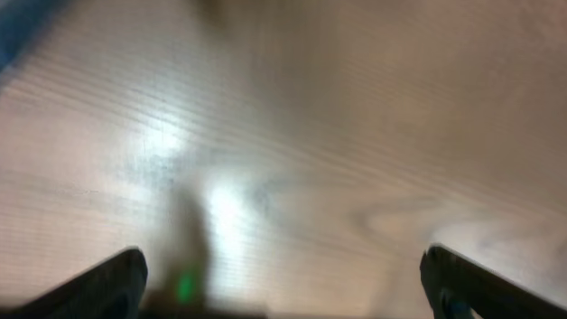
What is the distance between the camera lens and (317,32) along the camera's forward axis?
22.0 cm

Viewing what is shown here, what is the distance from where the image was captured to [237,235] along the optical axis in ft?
0.956

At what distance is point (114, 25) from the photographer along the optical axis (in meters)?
0.193

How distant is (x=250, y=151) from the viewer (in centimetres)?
25.3

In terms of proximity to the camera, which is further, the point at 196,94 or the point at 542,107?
the point at 542,107

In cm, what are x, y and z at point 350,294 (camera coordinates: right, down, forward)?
(8.5, 17.0, 36.8)

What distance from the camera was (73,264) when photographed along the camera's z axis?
26.9cm

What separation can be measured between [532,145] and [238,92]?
32.1 centimetres

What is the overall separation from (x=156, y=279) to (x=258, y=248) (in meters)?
0.107

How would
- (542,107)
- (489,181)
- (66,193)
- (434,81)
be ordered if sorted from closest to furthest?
(66,193) → (434,81) → (542,107) → (489,181)

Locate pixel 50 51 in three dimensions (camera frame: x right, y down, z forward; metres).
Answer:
(-0.154, -0.071, 0.192)

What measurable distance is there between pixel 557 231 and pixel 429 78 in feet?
1.097

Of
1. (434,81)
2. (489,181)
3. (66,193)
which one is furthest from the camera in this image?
(489,181)

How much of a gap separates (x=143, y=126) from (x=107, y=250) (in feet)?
0.428

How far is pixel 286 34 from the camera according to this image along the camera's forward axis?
216 millimetres

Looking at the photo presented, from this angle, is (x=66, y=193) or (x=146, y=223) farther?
(x=146, y=223)

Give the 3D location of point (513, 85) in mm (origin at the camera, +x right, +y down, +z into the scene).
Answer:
(219, -71, 276)

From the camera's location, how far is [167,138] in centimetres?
23.4

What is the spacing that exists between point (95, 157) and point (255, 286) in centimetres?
21.0

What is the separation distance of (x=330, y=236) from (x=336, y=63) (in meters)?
0.180

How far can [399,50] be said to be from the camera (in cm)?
23.8

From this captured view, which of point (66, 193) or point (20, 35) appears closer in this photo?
point (20, 35)

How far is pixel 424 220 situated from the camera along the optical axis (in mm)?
335
